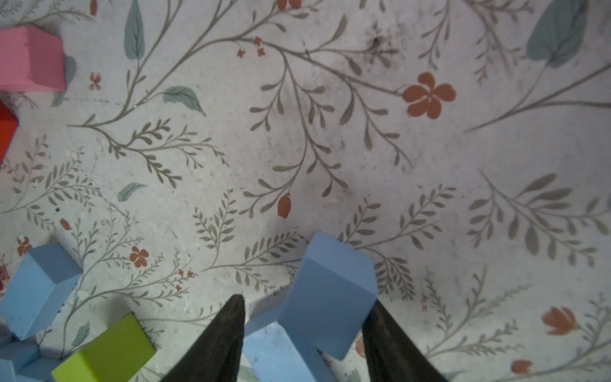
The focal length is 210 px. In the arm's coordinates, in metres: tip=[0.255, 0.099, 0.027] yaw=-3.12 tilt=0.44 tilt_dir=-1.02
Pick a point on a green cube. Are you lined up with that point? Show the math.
Green cube: at (105, 350)
Where the gripper would land: (304, 308)
Gap right in the picture ≈ -0.117 m
Gap up in the picture ≈ -0.040 m
Picture right, in the arm's axes = (cos(yaw), sin(yaw)) = (cos(-3.12), sin(-3.12)) = (-1.000, -0.022)
Picture up, in the arm's axes = (-sin(yaw), cos(yaw)) = (0.022, -1.000)
Move = gap right × picture right + gap up × picture up = -0.117 × (-1.000, -0.022) + (-0.040) × (0.022, -1.000) = (0.116, 0.043) m
New position = tip + move = (0.255, 0.099) + (0.116, 0.043) = (0.371, 0.142) m
Distance to move = √(0.116² + 0.043²) = 0.124 m
Lined up (within 0.02 m)? 0.124 ≥ 0.02, so no
